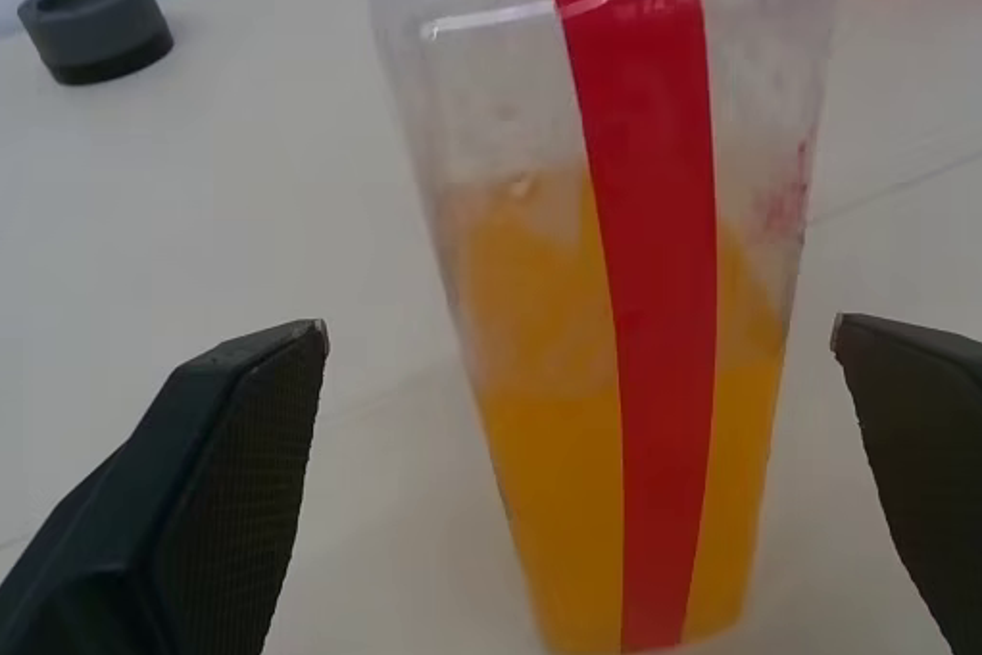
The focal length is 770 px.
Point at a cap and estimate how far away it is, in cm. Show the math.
Pixel: (95, 25)
Edge pixels: (38, 52), (155, 2)
Apparent span = sqrt((155 - 38)^2 + (52 - 2)^2) = 127 px
Real span ≈ 6.0 cm
Distance = focal length * real span / apparent span = 770 * 6.0 / 127 = 36.4 cm
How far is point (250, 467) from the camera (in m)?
0.074
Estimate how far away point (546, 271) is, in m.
0.084
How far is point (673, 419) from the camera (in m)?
0.098
